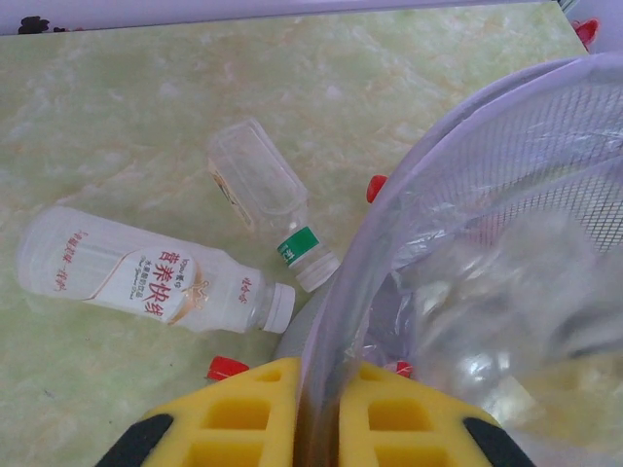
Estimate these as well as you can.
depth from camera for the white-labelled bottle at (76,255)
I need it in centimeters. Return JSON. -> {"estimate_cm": 27}
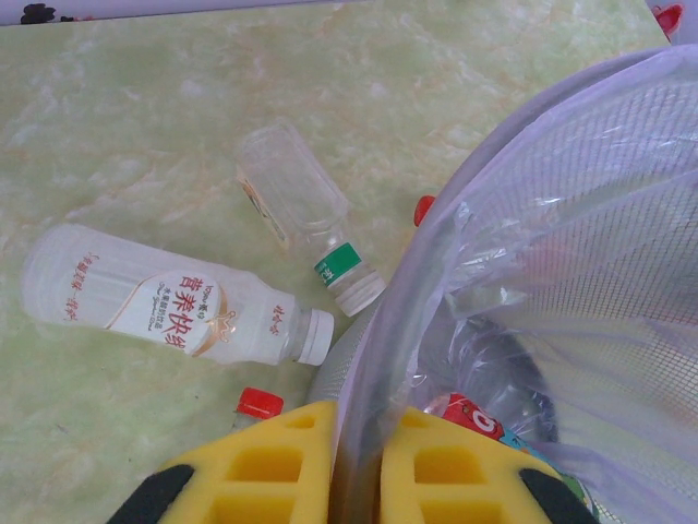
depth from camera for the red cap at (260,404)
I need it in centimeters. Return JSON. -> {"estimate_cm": 29}
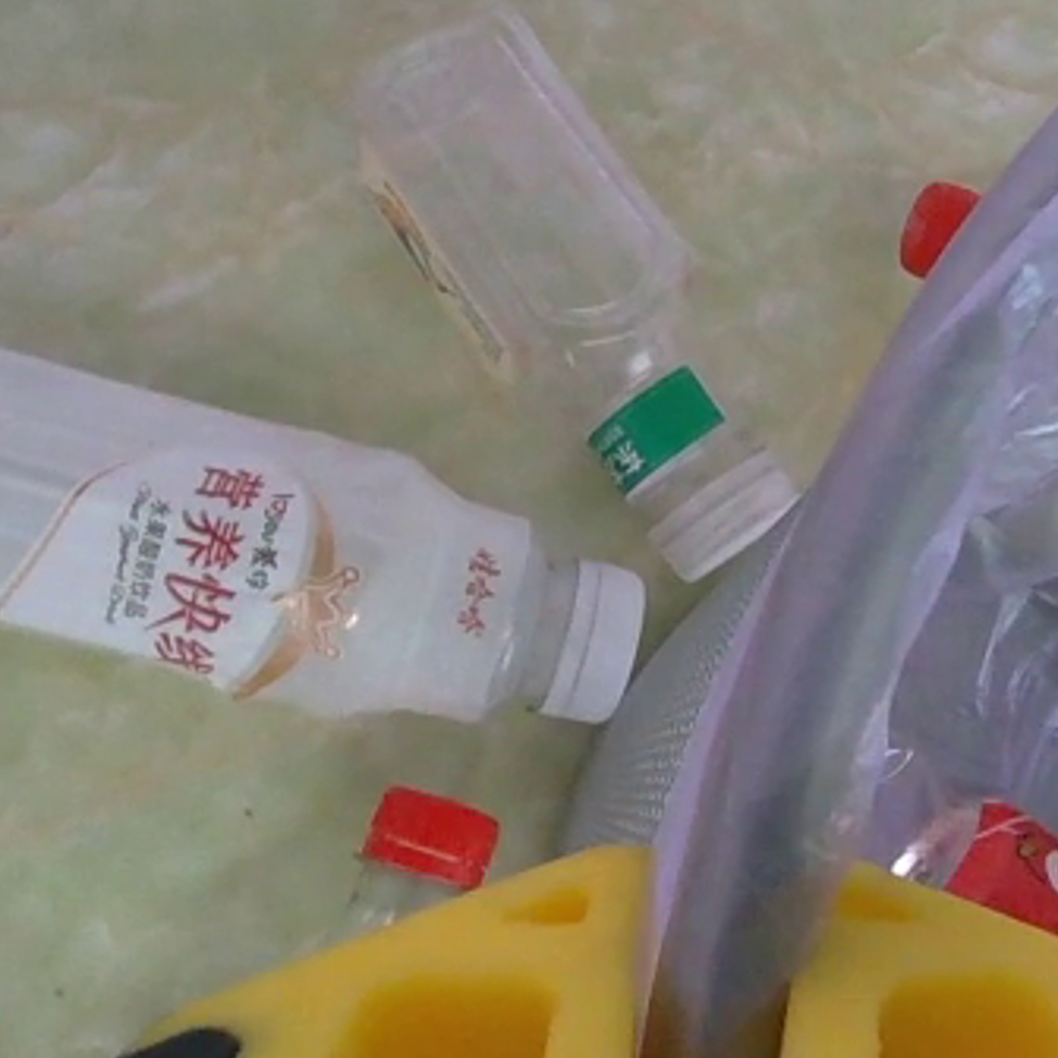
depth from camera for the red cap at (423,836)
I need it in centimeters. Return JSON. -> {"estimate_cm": 29}
